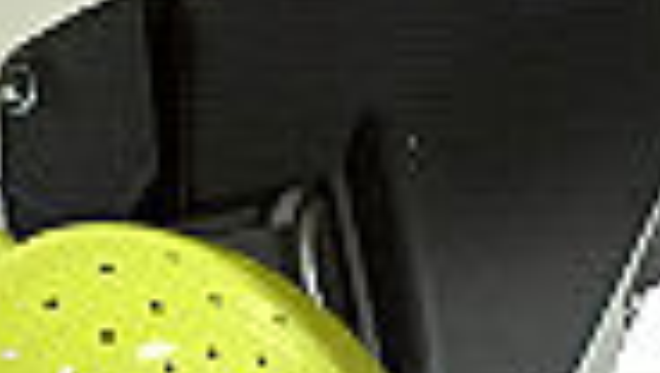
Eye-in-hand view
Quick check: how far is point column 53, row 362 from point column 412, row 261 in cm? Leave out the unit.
31.6
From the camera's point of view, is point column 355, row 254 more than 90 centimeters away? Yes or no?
no
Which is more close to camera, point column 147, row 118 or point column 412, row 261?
point column 412, row 261
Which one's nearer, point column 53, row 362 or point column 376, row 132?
point column 53, row 362
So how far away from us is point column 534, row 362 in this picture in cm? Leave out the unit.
40.6
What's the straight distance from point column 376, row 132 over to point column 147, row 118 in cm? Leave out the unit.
24.4
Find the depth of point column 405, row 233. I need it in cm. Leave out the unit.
44.8
